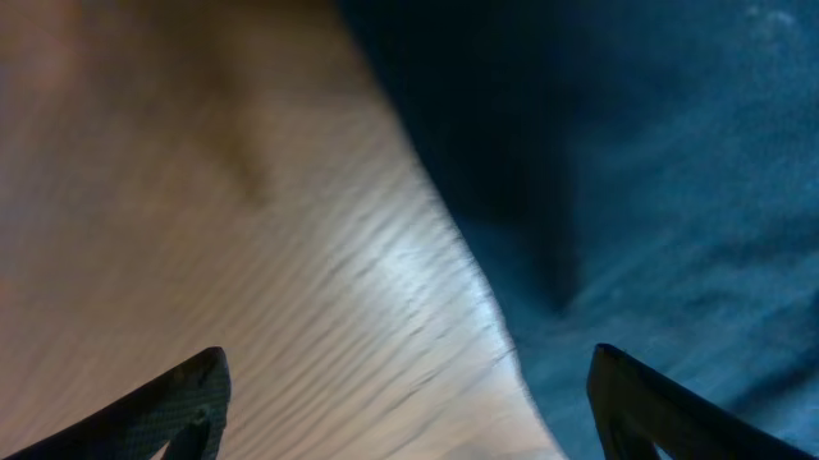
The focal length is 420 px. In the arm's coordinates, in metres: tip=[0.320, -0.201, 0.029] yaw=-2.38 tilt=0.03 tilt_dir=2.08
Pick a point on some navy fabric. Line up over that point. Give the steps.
Navy fabric: pixel (609, 116)
Spot straight below the gripper: (407, 279)
Error right in the image: about 0.051 m
Error up in the image: about 0.052 m
Image right, in the arm's axes = (cos(yaw), sin(yaw)) = (cos(-2.38), sin(-2.38)) = (-0.724, -0.690)
Image up, in the arm's axes = (-sin(yaw), cos(yaw)) = (0.690, -0.724)
Move = error right * image right + error up * image up = 0.051 * (-0.724, -0.690) + 0.052 * (0.690, -0.724) = (-0.001, -0.073) m
Goal = tip + move = (0.320, -0.201) + (-0.001, -0.073) = (0.319, -0.274) m
Length of the move = sqrt((-0.001)^2 + (-0.073)^2) = 0.073 m
Lined up to begin with (within 0.02 m)? 0.073 >= 0.02, so no
